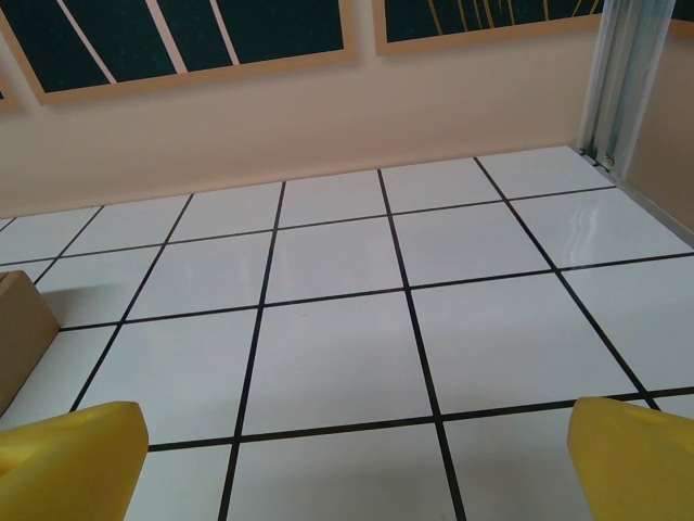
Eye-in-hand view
Comparing pixel (123, 230) and pixel (318, 257), the more distant object is pixel (123, 230).
Comparing pixel (76, 299) and pixel (266, 162), the more distant object is pixel (266, 162).
Pixel (170, 467) has a depth from the camera of 0.204 m.
The direct distance between pixel (318, 257) and pixel (76, 299) works out to 0.189 m.
The depth of pixel (182, 483) is 0.197 m.
